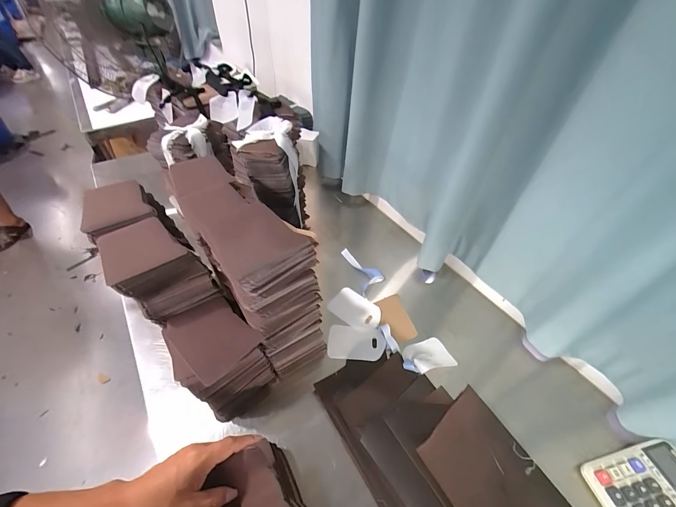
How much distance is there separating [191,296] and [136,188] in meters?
0.221

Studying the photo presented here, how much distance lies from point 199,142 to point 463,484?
766 millimetres

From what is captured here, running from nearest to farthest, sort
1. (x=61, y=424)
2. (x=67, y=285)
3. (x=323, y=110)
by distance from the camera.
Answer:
(x=323, y=110) < (x=61, y=424) < (x=67, y=285)

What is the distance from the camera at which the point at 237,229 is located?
380mm

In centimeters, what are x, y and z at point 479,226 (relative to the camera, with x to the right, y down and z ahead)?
(32.5, -6.3, 66.3)

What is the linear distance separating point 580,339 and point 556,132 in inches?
14.53

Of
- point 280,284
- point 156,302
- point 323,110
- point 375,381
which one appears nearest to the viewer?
point 280,284

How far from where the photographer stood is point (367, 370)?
1.799 ft

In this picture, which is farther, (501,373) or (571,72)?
(501,373)

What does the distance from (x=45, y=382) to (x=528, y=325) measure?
6.441 ft

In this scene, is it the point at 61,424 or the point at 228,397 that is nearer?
the point at 228,397

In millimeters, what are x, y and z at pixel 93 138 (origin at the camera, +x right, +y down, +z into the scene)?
(-1015, -478, 1205)

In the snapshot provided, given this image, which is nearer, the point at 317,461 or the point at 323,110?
the point at 317,461

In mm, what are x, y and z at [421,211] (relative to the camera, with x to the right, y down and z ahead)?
(291, -146, 1004)

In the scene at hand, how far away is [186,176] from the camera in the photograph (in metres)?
0.525

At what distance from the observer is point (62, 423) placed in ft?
4.058

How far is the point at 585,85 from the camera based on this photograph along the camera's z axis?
0.432 meters

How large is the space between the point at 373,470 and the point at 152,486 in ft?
0.979

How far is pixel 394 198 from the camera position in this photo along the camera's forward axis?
102.1 centimetres

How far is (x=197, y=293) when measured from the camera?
0.450 m

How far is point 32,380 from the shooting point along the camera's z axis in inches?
53.21

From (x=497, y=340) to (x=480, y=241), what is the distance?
239 mm

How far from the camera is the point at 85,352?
1.412m
